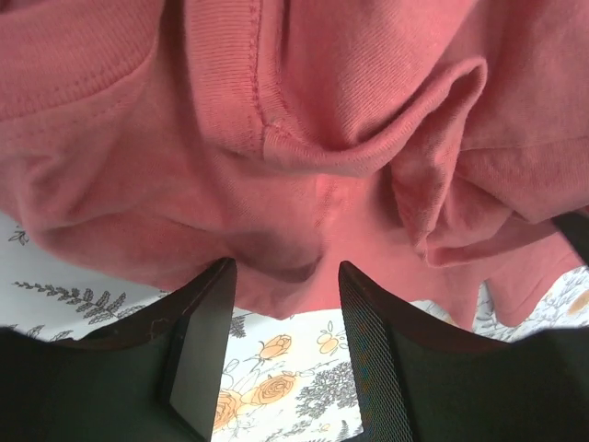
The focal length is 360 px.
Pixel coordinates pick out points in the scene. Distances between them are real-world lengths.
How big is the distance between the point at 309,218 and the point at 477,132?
0.225 feet

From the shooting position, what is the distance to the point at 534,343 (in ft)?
0.12

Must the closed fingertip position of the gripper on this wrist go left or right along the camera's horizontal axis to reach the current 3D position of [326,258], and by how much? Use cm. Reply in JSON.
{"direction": "right", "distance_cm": 2.0}

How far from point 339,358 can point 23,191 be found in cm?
19.8

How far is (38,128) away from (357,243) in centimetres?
13.6

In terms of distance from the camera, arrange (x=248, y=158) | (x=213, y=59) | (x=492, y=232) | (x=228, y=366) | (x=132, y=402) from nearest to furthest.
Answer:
1. (x=132, y=402)
2. (x=213, y=59)
3. (x=248, y=158)
4. (x=492, y=232)
5. (x=228, y=366)

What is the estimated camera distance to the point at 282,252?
143 mm

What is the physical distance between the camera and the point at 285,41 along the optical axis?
93 millimetres

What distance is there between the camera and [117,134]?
9.2 centimetres

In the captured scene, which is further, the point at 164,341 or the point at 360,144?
the point at 360,144

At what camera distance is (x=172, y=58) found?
0.309 ft

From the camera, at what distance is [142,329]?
7.7 centimetres

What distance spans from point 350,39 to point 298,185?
0.185 feet

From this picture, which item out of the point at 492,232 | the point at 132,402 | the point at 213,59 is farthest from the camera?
the point at 492,232

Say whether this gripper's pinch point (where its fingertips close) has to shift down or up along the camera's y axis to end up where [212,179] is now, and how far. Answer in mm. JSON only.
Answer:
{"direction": "up", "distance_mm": 33}

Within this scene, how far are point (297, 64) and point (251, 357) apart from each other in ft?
0.50

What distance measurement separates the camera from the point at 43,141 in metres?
0.07

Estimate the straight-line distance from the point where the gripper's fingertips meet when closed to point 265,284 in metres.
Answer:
0.01

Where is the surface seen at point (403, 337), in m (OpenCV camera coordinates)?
(0.023, 0.022, 0.071)

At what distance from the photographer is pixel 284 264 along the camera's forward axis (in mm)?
150

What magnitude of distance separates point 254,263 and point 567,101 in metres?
0.12

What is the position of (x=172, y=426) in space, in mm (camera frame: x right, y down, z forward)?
(-24, 43, 76)

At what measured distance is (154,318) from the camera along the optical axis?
0.09 meters

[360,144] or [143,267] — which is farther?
[143,267]

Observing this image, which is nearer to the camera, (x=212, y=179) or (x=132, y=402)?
(x=132, y=402)

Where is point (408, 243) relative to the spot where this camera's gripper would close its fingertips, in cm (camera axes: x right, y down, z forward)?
(6.6, -0.8, 4.2)

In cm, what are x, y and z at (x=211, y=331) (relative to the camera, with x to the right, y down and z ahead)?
(-2.2, 3.1, 10.6)
